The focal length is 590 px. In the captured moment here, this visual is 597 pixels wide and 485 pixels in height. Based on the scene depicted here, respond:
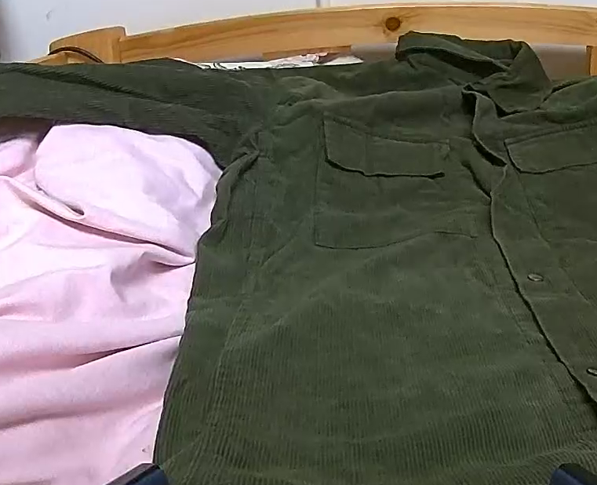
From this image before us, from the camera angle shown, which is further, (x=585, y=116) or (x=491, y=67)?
(x=491, y=67)

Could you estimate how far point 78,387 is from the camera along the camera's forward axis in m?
0.305

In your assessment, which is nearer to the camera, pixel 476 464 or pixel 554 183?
pixel 476 464

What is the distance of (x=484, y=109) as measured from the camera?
0.667 m

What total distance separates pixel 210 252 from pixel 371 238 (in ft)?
0.445

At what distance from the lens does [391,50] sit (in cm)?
80.2

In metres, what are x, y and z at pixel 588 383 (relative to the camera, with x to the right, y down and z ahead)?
(0.165, 0.077, 0.302)

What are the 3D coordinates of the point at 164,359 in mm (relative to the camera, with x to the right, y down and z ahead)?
(-84, 70, 356)

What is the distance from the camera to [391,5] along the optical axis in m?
0.767

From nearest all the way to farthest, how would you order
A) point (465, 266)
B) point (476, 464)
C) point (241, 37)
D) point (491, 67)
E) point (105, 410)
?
1. point (476, 464)
2. point (105, 410)
3. point (465, 266)
4. point (491, 67)
5. point (241, 37)

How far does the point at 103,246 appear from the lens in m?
0.431

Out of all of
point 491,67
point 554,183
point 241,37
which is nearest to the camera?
point 554,183

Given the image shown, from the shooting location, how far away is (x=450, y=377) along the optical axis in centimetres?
32.7

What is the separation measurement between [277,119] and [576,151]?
1.036 ft

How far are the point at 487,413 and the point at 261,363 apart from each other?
133 millimetres

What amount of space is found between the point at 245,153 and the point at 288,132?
0.182ft

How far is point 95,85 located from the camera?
1.798 ft

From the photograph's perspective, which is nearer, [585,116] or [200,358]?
[200,358]

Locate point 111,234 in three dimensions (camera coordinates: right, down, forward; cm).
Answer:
(-14.4, -0.9, 44.3)

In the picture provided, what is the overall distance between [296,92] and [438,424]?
1.558 feet

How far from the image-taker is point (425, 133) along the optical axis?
649 mm

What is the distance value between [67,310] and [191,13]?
63.7cm

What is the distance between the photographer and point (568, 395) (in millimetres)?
297
